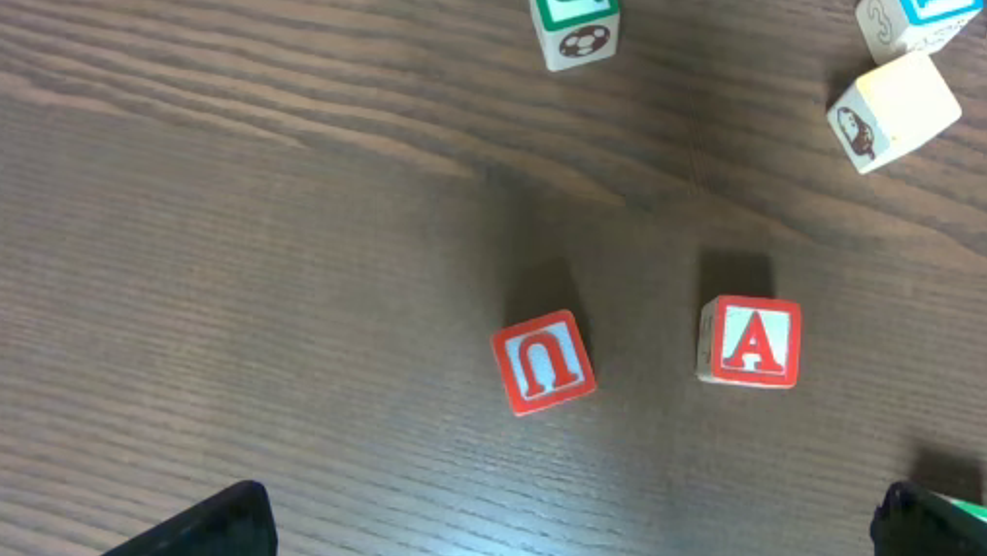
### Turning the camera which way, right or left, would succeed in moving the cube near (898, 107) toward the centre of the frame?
right

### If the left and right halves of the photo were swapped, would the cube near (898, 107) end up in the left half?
yes

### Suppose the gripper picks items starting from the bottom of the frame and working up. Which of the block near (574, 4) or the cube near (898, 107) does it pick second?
the block

